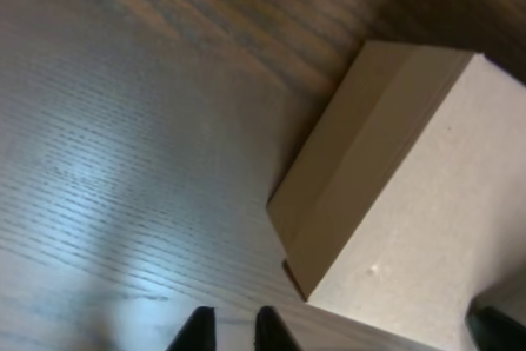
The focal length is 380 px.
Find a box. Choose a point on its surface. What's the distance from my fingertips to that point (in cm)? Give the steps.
Where the fingertips would meet: pixel (228, 327), depth ≈ 9.5 cm
Box: pixel (437, 204), depth ≈ 17.9 cm
Ahead = object depth - fingertip depth = 17.9 - 9.5 = 8.4 cm
Right of the fingertips ≈ 9.7 cm
Down from the fingertips ≈ -2.8 cm
Distance = sqrt(ahead^2 + right^2 + down^2) = sqrt(8.4^2 + 9.7^2 + (-2.8)^2) = 13.1 cm
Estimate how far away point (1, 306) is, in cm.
28.4
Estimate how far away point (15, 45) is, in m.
0.216
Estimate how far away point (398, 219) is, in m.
0.179
